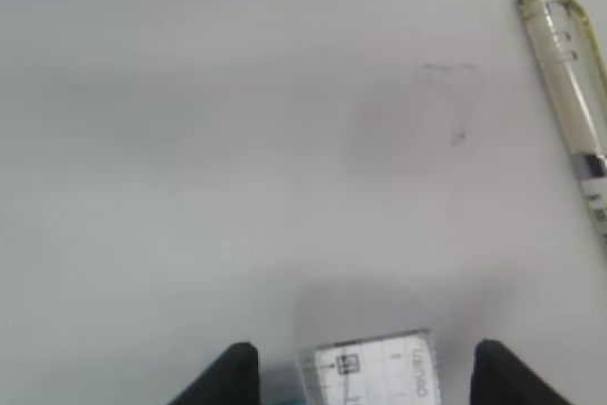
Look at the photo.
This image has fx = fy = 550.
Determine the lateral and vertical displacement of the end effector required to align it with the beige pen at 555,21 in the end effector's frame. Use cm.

4.6 centimetres right, 7.3 centimetres up.

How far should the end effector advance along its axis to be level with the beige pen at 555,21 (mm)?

45 millimetres.

